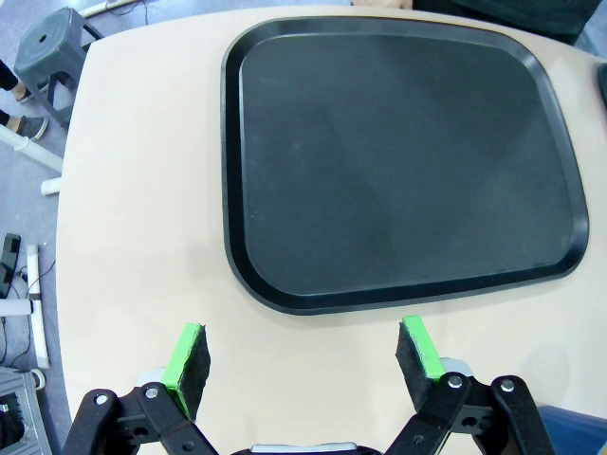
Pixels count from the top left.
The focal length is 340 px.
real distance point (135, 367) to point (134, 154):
0.182 m
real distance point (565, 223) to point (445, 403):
0.292 m
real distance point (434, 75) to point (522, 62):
0.128 m
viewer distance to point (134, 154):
0.273 m
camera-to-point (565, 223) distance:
0.268 m
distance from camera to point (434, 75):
0.286 m
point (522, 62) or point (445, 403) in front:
point (445, 403)
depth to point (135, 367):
0.246 m
